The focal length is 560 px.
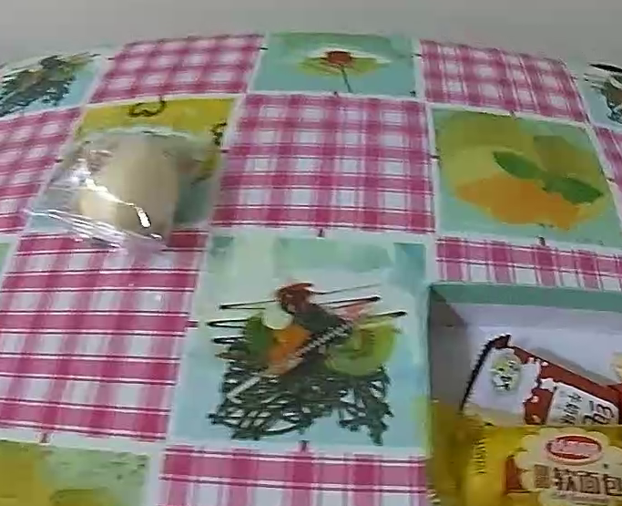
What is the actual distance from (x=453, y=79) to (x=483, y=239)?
158 millimetres

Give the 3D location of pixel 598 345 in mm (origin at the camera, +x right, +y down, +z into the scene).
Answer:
(144, 42, 252)

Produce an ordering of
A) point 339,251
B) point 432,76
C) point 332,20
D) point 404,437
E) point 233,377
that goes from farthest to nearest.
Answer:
point 332,20
point 432,76
point 339,251
point 233,377
point 404,437

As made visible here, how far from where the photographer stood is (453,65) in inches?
16.22

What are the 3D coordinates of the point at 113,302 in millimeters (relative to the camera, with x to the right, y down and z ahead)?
(-105, 22, 283)

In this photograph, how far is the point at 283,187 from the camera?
0.33 meters

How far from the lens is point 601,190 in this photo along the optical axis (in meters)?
0.32

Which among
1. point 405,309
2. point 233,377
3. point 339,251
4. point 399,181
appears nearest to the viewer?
point 233,377

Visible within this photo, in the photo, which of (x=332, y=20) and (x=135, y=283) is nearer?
(x=135, y=283)

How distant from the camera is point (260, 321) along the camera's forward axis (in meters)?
0.27

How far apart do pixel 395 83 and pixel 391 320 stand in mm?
202

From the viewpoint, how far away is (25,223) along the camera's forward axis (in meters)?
0.32

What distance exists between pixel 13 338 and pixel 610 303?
31.0 centimetres

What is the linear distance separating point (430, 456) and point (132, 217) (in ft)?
0.59

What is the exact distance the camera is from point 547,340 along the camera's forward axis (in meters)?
0.26

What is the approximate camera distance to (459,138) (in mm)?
353

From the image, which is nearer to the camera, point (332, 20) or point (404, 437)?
point (404, 437)

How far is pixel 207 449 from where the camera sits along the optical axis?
229mm

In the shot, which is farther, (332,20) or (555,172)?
(332,20)

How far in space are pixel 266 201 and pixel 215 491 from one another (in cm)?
16.6

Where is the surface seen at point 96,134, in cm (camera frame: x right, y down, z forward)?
(-15.2, -8.9, 37.3)

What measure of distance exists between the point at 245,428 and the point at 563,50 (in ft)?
1.32

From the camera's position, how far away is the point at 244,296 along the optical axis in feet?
0.92
